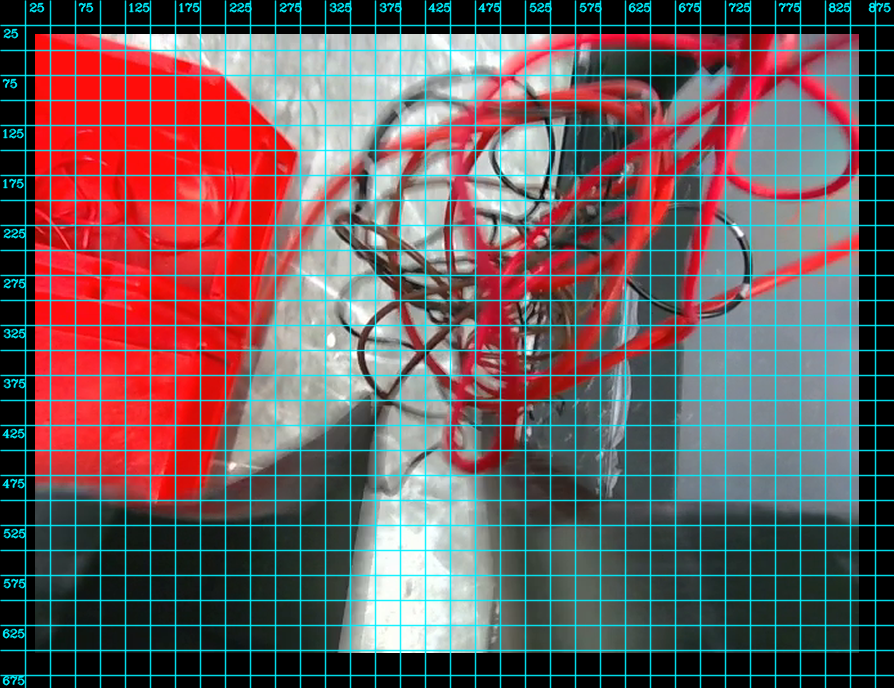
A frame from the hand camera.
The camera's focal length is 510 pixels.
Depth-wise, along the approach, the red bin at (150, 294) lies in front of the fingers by 7.6 centimetres.
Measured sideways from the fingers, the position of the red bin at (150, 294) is 12.6 centimetres left.
